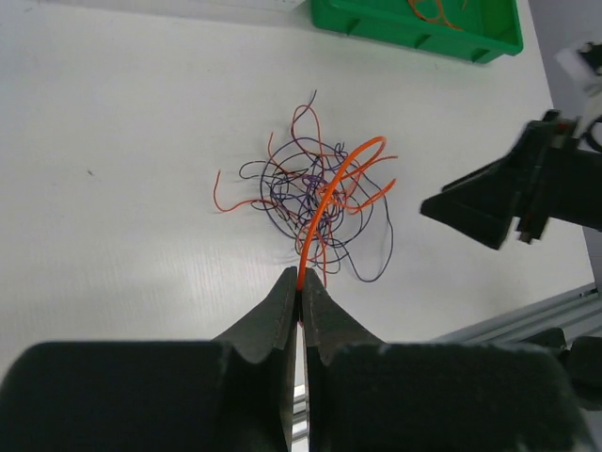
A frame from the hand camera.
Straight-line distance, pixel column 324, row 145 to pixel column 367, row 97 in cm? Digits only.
10.9
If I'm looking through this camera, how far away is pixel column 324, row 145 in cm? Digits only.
49.1
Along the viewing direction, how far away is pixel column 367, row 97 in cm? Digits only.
53.1
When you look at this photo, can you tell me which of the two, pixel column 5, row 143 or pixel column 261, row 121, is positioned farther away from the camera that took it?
pixel column 261, row 121
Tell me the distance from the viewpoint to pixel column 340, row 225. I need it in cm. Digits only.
48.4
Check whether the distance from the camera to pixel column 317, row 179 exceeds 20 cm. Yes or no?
Yes
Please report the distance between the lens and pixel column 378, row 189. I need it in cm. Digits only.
51.7
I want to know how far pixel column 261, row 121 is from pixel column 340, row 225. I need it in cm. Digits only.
16.5
